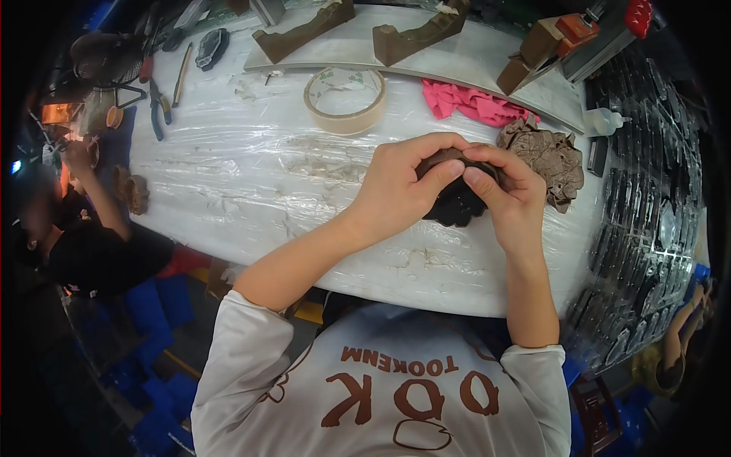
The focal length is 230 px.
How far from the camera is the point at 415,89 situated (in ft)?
0.777

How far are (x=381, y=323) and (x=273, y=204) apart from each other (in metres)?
0.244

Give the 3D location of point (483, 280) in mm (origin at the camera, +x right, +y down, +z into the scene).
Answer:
(153, 74, 282)

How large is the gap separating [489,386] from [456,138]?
296 millimetres

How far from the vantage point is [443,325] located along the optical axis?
34.5 cm

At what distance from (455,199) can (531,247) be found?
92mm

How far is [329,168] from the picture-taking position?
27.1 centimetres

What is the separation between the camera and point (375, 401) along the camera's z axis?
20.5 cm

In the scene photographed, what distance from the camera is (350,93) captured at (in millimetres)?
244

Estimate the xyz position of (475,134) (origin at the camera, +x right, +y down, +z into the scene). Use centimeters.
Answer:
(12.5, -10.7, 24.1)

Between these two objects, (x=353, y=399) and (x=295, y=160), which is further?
(x=295, y=160)

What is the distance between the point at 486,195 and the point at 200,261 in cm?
89.0

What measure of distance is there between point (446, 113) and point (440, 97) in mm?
20

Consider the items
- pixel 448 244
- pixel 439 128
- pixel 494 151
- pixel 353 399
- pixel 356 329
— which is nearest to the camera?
pixel 494 151

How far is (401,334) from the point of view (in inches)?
13.00

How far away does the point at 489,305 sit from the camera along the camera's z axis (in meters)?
0.292

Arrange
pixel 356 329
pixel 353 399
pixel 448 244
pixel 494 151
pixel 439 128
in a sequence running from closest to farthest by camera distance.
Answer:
pixel 494 151 → pixel 353 399 → pixel 439 128 → pixel 448 244 → pixel 356 329

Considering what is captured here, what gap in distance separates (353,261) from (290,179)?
0.130 meters

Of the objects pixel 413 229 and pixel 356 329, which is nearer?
pixel 413 229

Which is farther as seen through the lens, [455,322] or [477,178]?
[455,322]

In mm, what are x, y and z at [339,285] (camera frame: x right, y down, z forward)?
(-40, 79, 305)

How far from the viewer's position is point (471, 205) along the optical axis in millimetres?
223

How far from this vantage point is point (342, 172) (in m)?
0.267
